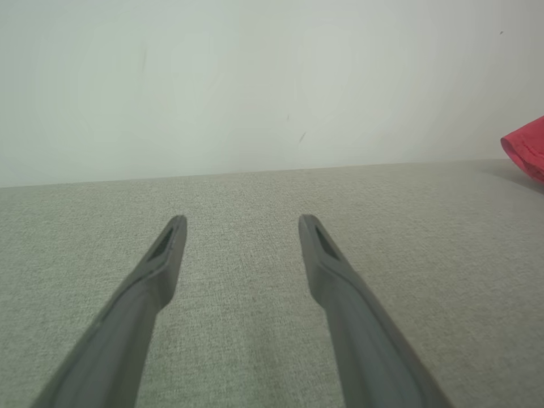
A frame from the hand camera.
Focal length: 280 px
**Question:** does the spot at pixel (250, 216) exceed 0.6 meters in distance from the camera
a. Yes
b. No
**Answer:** b

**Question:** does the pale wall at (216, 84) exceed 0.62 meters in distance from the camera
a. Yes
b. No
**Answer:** b

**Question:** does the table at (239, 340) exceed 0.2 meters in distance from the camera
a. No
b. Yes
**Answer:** a

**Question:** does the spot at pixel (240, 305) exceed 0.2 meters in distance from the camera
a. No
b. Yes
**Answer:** a

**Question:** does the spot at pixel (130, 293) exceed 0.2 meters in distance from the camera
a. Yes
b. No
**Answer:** b

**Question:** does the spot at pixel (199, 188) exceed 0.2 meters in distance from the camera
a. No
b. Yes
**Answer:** b

